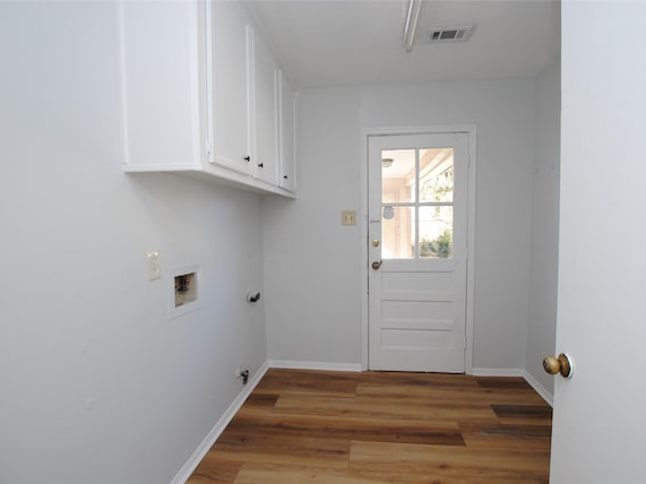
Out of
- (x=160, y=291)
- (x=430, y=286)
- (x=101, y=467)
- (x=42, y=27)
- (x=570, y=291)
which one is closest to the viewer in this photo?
(x=570, y=291)

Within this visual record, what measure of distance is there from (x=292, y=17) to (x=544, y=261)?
7.66 ft

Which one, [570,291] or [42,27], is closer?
[570,291]

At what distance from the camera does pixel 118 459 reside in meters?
1.21

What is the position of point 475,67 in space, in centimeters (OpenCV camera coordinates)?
(113, -128, 221)

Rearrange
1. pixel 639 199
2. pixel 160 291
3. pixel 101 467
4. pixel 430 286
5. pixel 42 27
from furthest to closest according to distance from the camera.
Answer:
pixel 430 286 → pixel 160 291 → pixel 101 467 → pixel 42 27 → pixel 639 199

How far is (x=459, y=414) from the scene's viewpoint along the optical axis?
6.71 ft

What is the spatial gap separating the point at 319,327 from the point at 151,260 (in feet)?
5.50

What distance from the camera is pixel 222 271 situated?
6.56 feet

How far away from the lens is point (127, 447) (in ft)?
4.10

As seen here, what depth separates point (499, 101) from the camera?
7.86ft

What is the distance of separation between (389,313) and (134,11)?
2448 millimetres

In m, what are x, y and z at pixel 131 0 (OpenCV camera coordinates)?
(-0.71, -0.90, 1.18)

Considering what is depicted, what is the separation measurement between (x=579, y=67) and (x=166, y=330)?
1.75 m

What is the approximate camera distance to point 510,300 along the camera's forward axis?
249cm

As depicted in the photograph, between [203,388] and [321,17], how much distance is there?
7.22 ft

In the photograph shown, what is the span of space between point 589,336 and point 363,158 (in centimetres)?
213

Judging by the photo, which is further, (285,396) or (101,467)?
(285,396)

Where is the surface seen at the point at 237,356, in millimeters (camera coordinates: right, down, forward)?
(-605, 816, 2217)

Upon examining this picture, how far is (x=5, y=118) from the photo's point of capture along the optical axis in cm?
85

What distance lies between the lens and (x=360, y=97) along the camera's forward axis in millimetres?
2549

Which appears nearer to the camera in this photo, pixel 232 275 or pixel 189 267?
pixel 189 267

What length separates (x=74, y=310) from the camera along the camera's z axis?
104 cm
